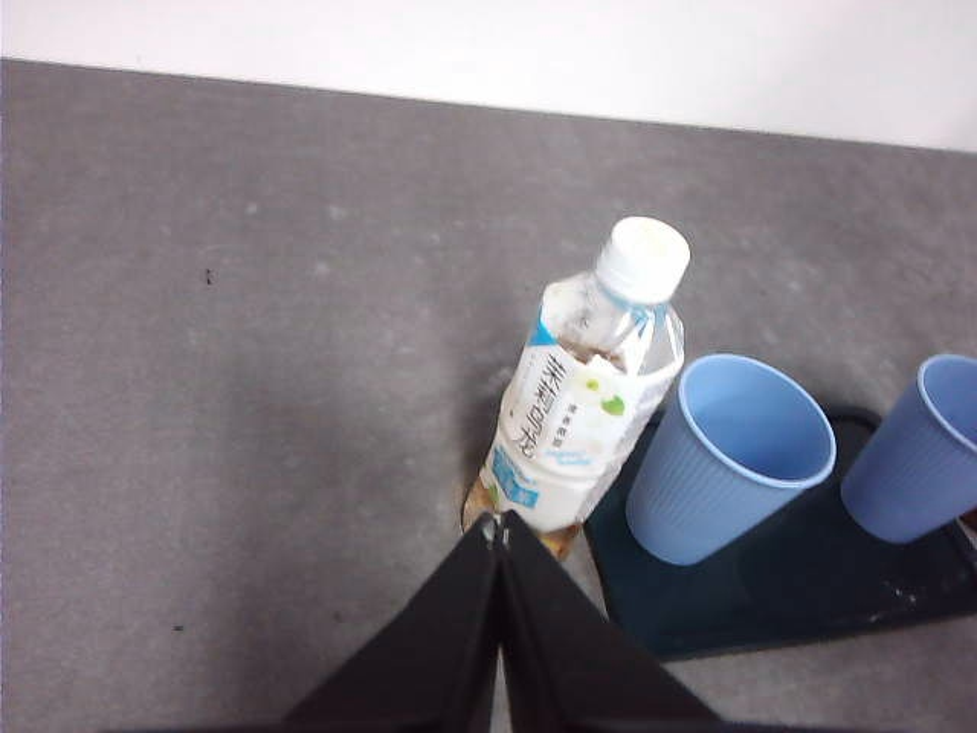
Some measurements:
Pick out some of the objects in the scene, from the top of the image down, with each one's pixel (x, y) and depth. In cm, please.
- plastic bottle: [605, 347], 26.2 cm
- blue plastic cup: [739, 440], 39.7 cm
- blue plastic cup: [916, 474], 40.5 cm
- black tray: [808, 571], 42.1 cm

